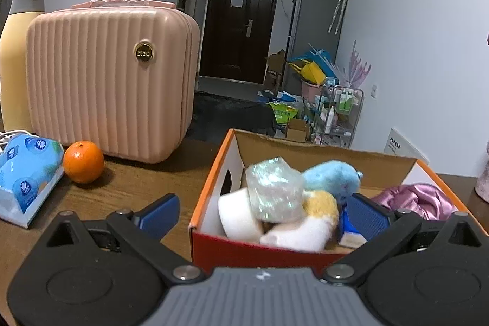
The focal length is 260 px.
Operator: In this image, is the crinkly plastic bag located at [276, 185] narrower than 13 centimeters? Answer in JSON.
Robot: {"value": true}
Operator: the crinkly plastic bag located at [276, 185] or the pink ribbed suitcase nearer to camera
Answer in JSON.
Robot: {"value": "crinkly plastic bag"}
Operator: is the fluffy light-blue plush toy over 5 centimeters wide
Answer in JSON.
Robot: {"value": false}
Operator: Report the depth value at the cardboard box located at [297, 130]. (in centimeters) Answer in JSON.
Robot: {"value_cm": 208.9}
